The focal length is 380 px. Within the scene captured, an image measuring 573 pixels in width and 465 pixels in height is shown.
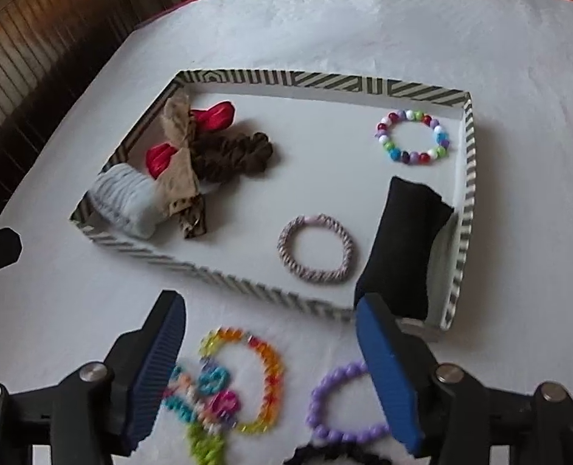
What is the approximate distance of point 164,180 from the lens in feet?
1.027

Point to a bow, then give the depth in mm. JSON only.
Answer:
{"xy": [182, 152], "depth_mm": 313}

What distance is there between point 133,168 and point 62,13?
443 mm

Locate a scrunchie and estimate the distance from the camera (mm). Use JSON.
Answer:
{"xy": [236, 157], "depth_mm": 330}

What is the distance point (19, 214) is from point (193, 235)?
0.263 m

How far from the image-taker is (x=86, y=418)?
0.061m

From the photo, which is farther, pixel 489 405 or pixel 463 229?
pixel 463 229

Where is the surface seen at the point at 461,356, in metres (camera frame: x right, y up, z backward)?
(0.120, -0.086, -0.225)

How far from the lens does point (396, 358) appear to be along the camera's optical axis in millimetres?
89

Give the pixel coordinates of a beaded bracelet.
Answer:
(413, 140)

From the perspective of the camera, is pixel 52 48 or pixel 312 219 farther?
pixel 52 48

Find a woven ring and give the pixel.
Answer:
[316, 249]

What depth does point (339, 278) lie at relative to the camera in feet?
0.874

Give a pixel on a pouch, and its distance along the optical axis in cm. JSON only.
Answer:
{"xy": [403, 245], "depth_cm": 24.2}

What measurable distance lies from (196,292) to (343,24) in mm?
357

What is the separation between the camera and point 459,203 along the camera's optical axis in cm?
27.6

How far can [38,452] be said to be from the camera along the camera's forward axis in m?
0.226

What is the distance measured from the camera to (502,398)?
7.3 centimetres

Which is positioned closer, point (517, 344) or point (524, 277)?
point (517, 344)

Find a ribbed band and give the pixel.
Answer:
[126,199]

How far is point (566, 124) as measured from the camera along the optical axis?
30.3 centimetres

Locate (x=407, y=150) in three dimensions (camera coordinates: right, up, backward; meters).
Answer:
(0.111, 0.073, -0.322)

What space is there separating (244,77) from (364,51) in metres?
0.147
